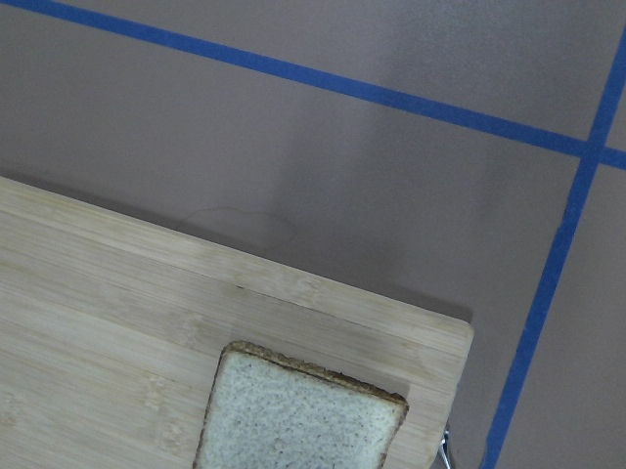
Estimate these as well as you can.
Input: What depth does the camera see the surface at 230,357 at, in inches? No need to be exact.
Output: 10 inches
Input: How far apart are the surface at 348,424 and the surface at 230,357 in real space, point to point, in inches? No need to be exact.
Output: 3 inches
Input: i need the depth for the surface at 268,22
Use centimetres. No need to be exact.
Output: 29 centimetres
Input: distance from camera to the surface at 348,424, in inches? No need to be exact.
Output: 10 inches
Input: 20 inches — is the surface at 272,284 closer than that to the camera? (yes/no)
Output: yes
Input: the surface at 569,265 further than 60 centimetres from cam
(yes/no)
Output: no
